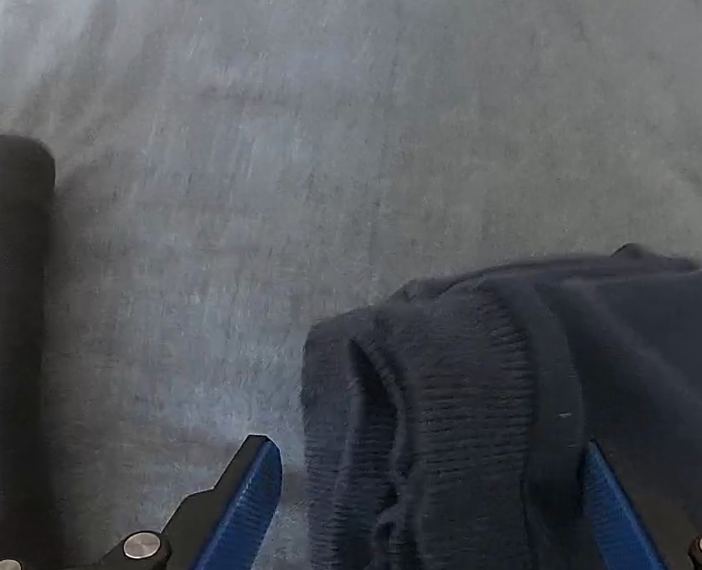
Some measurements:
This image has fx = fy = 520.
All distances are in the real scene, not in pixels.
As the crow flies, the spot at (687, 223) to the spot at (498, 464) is 18 centimeters.
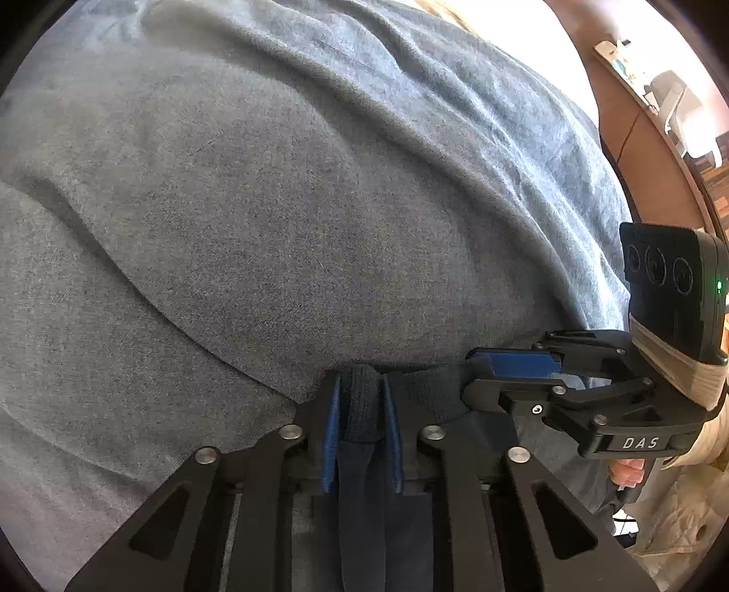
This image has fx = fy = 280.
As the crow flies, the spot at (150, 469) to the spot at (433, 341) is 13 centimeters.
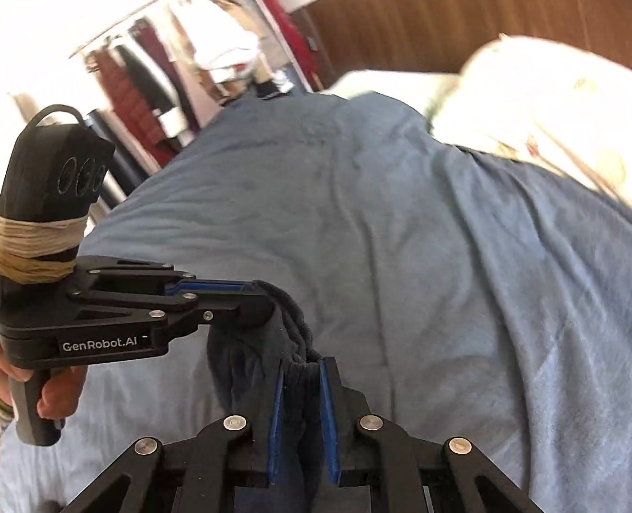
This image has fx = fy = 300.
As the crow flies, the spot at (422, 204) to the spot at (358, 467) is 36 centimeters.
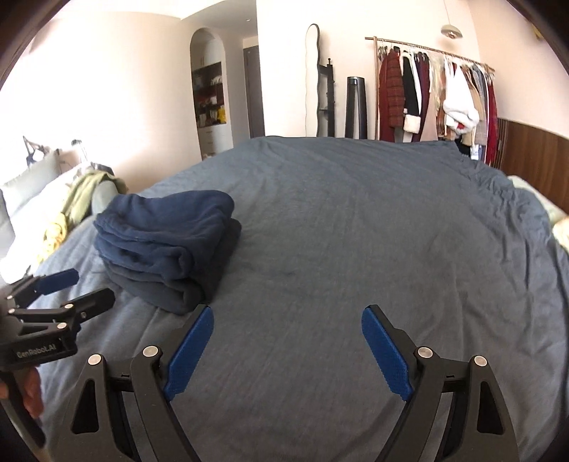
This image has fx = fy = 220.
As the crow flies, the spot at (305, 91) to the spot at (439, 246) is 169 centimeters.
